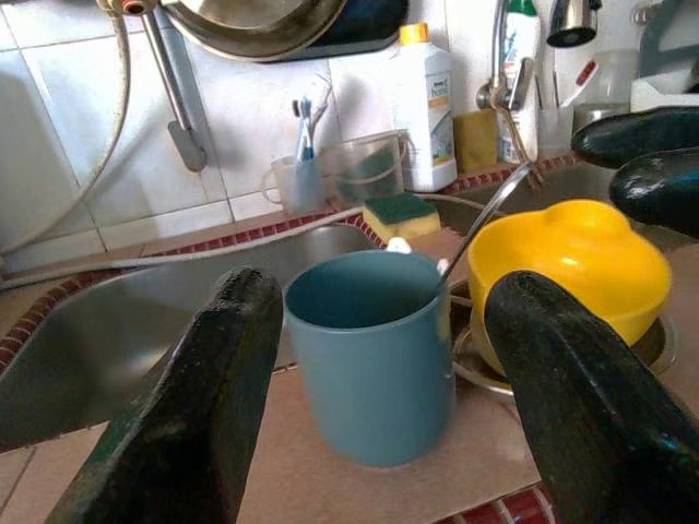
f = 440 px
- What's the minimum gripper opening that fits around the mug located at (370, 350)?
Options: 2.9 inches | 1.5 inches
- 2.9 inches
- how long is the mug located at (370, 350)
Options: 4.6 inches | 6.6 inches
- 4.6 inches
- Looking at this photo, what's the depth of the spoon handle located at (480, 223)?
Options: 14.7 inches | 7.5 inches
- 7.5 inches
